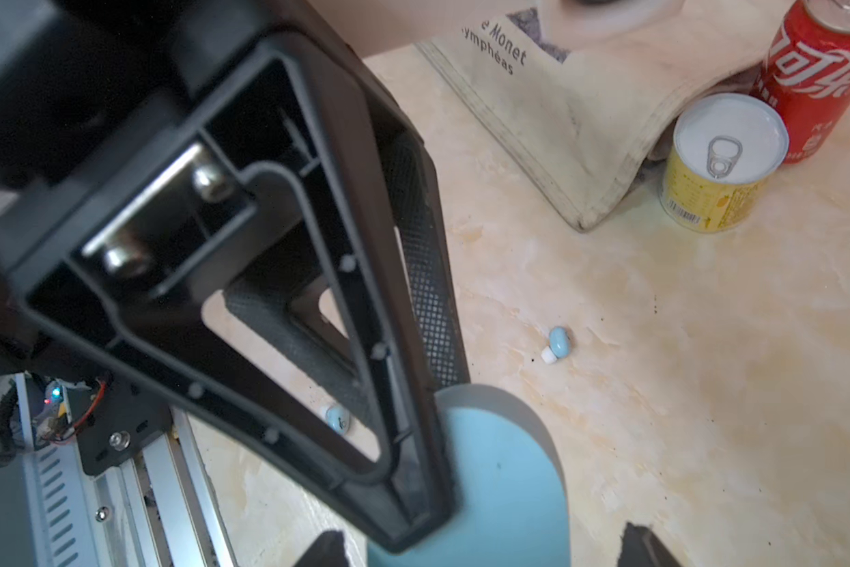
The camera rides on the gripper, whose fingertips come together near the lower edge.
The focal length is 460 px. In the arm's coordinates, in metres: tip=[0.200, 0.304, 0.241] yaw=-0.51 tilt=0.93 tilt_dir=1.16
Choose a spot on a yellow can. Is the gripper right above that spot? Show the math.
Yellow can: at (732, 137)
Where the gripper would land: (523, 546)
Gap right in the image ≈ 0.157 m
Gap up in the image ≈ 0.242 m
Image right, in the arm's axes = (cos(yaw), sin(yaw)) = (cos(-0.51), sin(-0.51)) = (0.873, -0.488)
Image up, in the arm's axes = (-sin(yaw), cos(yaw)) = (0.488, 0.873)
Move = gap right · image right + gap up · image up = 0.157 · (0.873, -0.488) + 0.242 · (0.488, 0.873) = (0.255, 0.135) m
Target = tip + move = (0.200, 0.304) + (0.255, 0.135) = (0.455, 0.439) m
Length of the move = √(0.255² + 0.135²) = 0.289 m
Lined up (within 0.02 m)? 0.289 ≥ 0.02, so no
